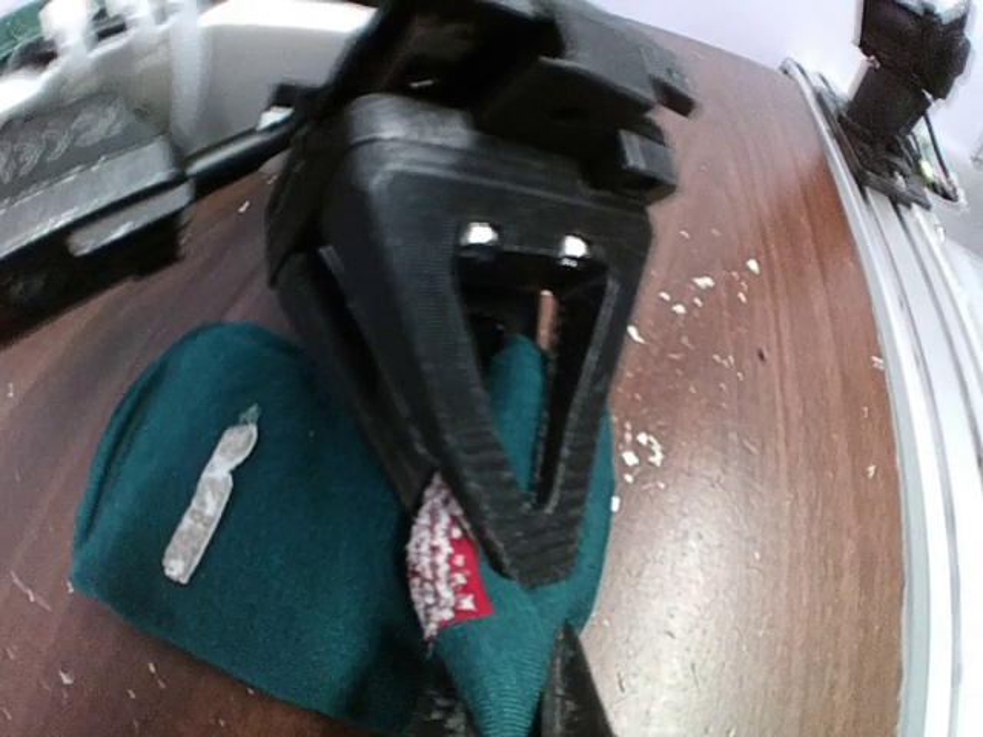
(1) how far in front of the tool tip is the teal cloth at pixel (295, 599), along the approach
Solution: 0.8 centimeters.
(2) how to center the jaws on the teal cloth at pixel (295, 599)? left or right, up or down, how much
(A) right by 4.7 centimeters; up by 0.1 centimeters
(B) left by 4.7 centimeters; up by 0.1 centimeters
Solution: B
